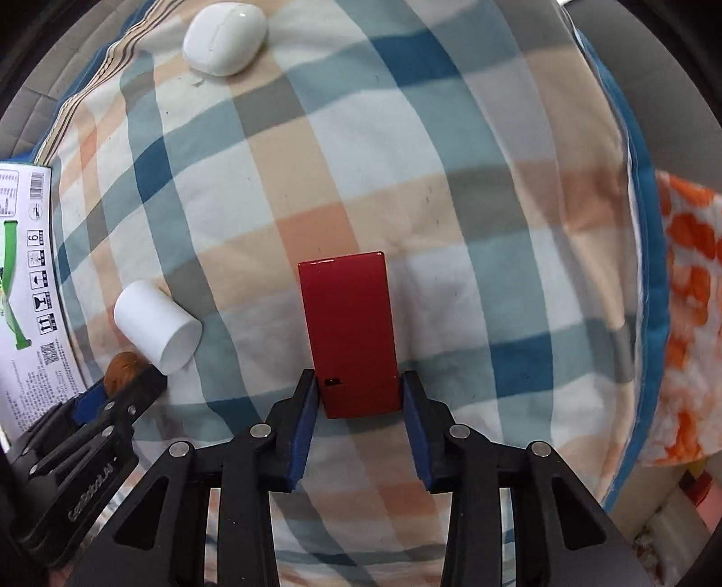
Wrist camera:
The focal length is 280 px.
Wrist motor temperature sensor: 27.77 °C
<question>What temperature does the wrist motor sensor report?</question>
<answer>27.77 °C</answer>
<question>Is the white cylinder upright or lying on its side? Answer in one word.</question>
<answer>Lying</answer>
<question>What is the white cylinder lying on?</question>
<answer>The checked fabric</answer>
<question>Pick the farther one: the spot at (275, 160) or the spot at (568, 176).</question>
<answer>the spot at (275, 160)</answer>
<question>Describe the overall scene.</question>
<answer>A black two-fingered gripper reaches over a surface covered in checked fabric, with a flat rectangular object between its fingertips. A white cylinder and a rounded white object also lie on the cloth. A printed white panel and another robot part are at the left, and a patterned orange and white item is at the right.</answer>
